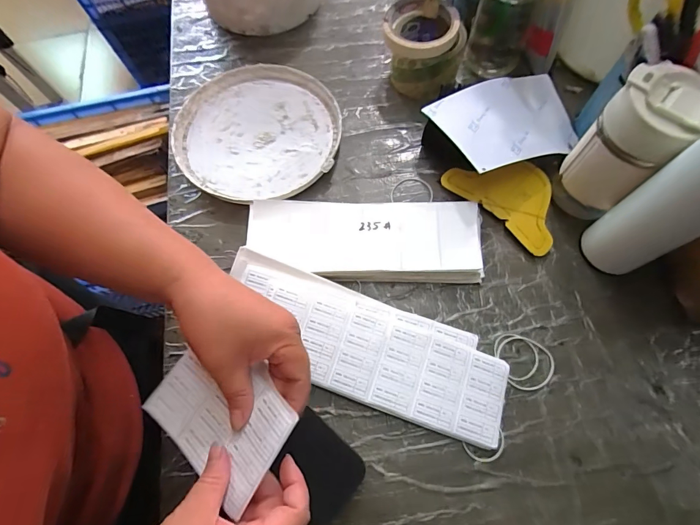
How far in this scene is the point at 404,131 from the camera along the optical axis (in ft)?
1.638

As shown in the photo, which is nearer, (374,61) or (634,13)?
(634,13)

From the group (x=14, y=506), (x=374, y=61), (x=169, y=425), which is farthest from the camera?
(x=374, y=61)

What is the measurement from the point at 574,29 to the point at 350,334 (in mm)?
480

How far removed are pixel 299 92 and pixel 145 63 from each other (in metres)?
1.215

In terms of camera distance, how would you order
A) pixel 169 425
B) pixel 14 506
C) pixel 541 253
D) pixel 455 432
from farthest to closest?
1. pixel 541 253
2. pixel 455 432
3. pixel 169 425
4. pixel 14 506

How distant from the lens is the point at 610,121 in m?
0.347

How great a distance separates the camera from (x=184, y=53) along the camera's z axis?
0.562 meters

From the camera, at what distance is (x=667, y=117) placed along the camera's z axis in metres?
0.311

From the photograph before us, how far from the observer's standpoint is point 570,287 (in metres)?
0.415

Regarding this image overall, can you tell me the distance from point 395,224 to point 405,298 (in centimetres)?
8.5

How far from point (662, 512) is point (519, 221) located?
0.300 m

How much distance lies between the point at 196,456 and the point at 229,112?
418 millimetres

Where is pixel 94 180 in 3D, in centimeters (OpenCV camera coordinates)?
(-19.8, -6.4, 29.0)

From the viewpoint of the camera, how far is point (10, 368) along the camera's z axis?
7.43 inches

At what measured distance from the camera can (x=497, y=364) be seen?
0.380 meters

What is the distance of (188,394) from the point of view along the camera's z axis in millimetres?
312

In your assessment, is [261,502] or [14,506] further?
[261,502]

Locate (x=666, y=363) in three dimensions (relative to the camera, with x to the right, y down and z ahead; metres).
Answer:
(0.320, 0.102, 0.378)

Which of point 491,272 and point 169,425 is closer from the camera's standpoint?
point 169,425

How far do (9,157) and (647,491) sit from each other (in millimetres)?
590

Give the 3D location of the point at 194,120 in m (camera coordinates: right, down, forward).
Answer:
(-0.209, -0.191, 0.502)

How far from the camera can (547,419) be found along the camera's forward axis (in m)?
0.368
